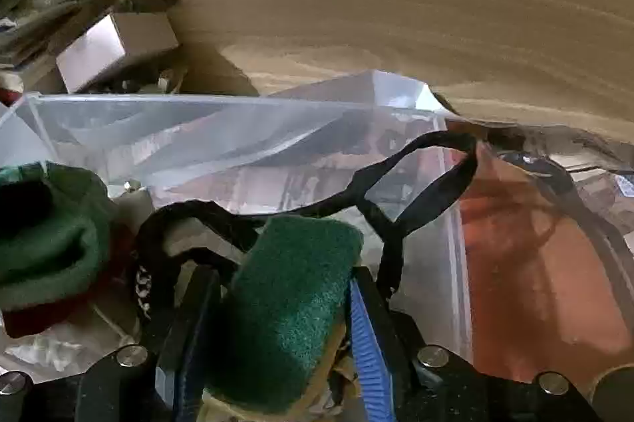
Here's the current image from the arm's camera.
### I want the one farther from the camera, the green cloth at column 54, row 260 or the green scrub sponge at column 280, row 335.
green cloth

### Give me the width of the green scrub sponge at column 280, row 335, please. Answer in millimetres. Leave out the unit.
34

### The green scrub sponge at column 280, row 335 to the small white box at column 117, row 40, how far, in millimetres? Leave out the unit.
236

